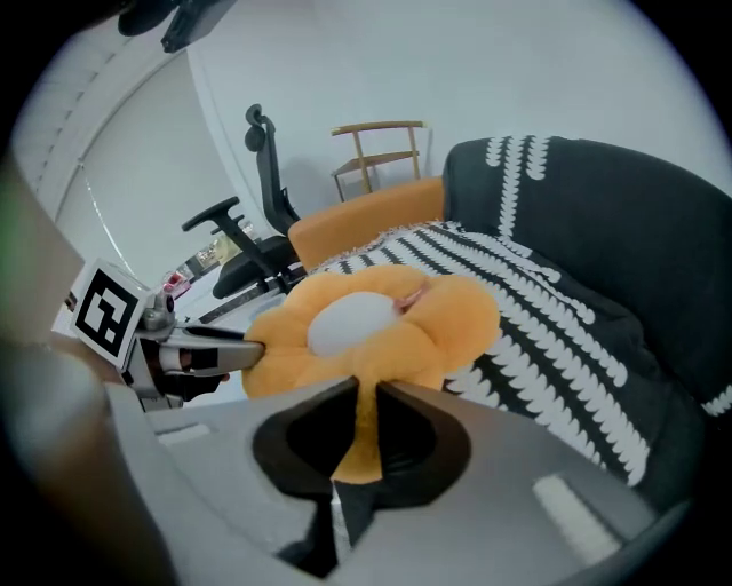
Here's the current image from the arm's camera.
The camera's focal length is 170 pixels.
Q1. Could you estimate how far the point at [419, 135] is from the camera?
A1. 58.6 centimeters

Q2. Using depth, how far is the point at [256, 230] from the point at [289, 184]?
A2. 40.7 centimeters

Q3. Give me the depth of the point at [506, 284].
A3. 26.4 centimeters

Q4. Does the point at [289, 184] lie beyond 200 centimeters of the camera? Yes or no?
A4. no

